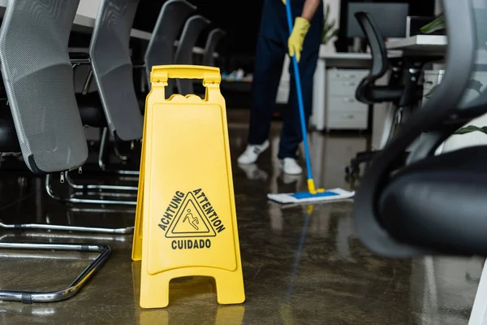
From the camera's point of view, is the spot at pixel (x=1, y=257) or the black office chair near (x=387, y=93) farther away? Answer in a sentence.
The black office chair near (x=387, y=93) is deeper.
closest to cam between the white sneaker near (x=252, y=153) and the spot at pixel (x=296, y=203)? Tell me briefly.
The spot at pixel (x=296, y=203).
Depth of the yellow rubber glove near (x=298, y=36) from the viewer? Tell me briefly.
Estimated at 4.22 m.
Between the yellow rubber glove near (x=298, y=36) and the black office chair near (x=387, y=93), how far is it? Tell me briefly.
Close to 0.57 m.
